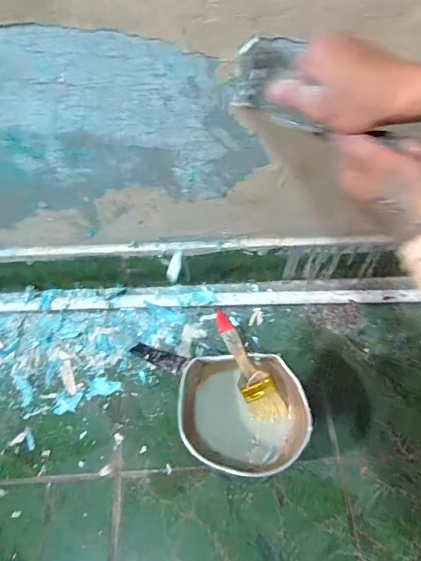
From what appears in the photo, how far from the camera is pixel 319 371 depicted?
24.54 inches

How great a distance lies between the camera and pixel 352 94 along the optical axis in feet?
1.052

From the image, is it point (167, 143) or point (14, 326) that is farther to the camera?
point (14, 326)

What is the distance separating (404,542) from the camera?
1.647 ft

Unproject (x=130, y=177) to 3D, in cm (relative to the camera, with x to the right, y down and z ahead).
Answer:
(-10.0, -12.8, 49.1)

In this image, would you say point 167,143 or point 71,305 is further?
point 71,305

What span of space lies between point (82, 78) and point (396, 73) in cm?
28.0

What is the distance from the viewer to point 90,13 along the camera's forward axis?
335mm

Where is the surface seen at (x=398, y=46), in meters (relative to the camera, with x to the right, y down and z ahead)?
(0.174, -0.216, 0.366)

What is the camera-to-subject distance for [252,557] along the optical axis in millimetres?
496

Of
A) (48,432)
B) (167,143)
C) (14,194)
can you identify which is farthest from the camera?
(48,432)

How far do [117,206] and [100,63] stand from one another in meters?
0.193

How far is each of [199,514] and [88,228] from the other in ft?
1.368

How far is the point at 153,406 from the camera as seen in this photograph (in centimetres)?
59.2

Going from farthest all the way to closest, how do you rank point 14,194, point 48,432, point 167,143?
point 48,432 > point 14,194 > point 167,143

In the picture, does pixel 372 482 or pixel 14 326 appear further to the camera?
pixel 14 326

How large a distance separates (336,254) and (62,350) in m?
0.466

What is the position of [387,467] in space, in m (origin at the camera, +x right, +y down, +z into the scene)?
(0.245, 0.259, 0.547)

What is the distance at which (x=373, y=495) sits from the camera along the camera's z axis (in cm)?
53.0

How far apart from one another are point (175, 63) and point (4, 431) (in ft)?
1.747

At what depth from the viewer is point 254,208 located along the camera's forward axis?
1.804ft

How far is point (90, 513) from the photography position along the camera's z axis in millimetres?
523

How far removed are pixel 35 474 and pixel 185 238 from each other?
1.279 feet
